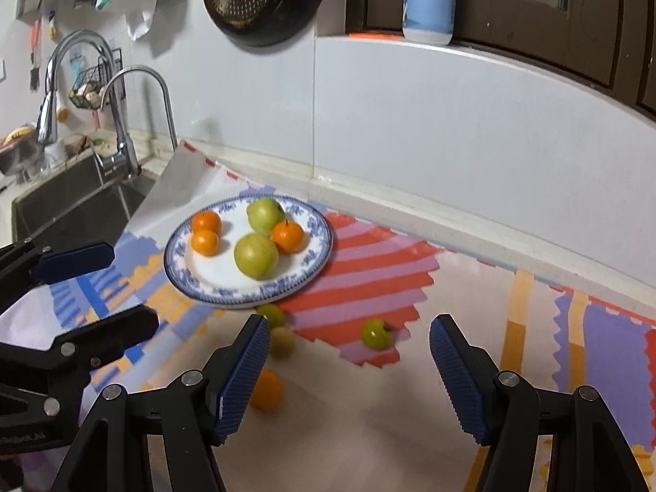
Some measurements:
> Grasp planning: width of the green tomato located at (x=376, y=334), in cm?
2.9 centimeters
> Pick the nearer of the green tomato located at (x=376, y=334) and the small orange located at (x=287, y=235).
the green tomato
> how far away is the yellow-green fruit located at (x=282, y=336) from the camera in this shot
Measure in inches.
9.6 inches
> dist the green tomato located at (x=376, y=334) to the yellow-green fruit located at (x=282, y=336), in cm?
8.2 centimeters
